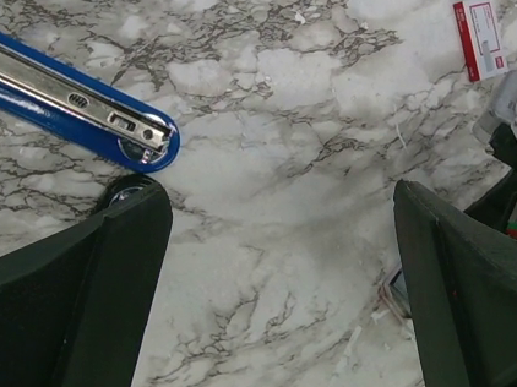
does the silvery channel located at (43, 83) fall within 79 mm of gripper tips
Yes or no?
no

